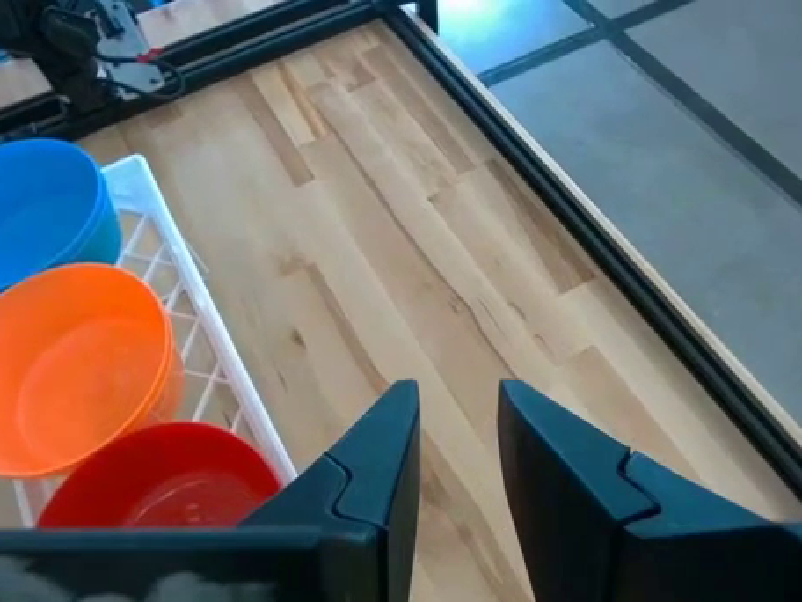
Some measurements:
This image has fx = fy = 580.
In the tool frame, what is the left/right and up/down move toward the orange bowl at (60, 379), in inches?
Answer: Left: 8.6 inches, down: 3.8 inches
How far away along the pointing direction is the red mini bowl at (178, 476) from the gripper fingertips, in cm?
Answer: 15.3 centimeters
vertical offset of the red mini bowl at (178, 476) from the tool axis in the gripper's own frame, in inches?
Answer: Down: 5.0 inches
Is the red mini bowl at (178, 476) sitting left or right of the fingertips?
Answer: Left
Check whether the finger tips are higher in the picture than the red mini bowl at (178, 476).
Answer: Yes
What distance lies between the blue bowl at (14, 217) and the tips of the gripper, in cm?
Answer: 41.1 centimeters
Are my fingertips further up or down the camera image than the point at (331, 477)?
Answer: Up
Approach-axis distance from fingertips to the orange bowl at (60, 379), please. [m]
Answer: 0.203 meters
